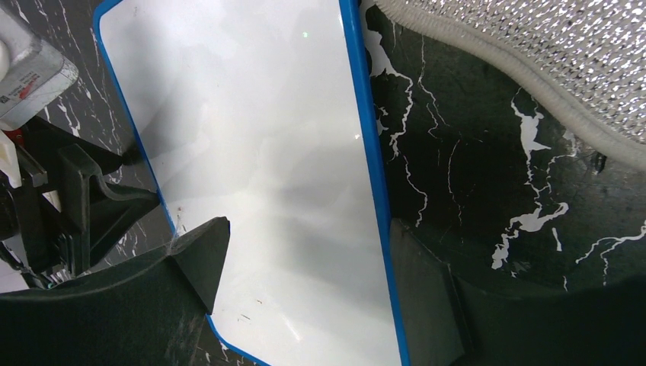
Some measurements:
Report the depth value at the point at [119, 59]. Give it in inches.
~9.4 inches
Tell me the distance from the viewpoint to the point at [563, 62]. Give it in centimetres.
~10.5 centimetres
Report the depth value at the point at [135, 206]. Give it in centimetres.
~25.4 centimetres
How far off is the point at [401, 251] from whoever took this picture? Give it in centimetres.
~12.6 centimetres
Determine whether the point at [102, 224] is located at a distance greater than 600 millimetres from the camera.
no
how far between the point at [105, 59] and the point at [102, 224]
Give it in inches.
~4.9 inches
